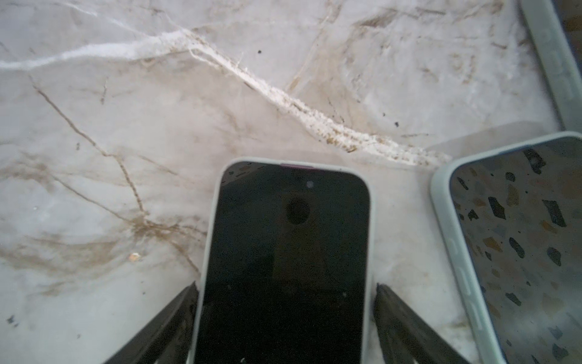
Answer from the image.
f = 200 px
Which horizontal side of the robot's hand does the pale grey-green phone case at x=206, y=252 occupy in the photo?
left
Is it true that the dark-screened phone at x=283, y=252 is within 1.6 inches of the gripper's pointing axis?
yep
